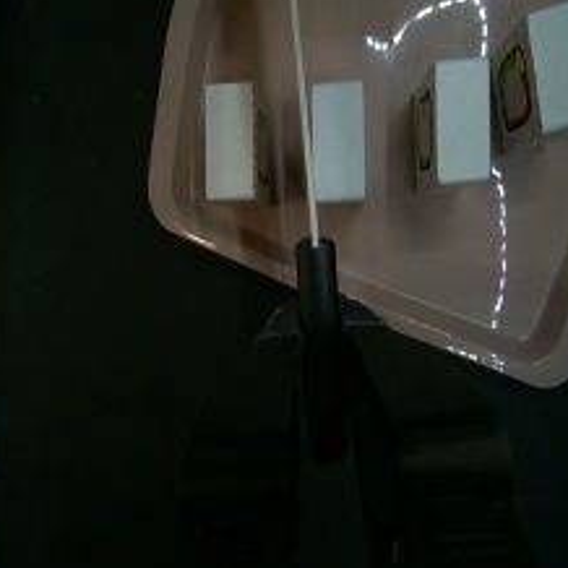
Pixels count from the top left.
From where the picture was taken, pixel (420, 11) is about 19.7 cm away.
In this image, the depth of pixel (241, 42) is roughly 20.8 cm.
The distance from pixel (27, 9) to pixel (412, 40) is 20.9 cm.
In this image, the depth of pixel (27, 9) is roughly 22.7 cm.
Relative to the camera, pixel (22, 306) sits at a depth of 23.0 cm.
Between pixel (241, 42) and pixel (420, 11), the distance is 9.1 cm.
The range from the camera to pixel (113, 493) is 22.7 cm.
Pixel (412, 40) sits 19.8 cm from the camera.
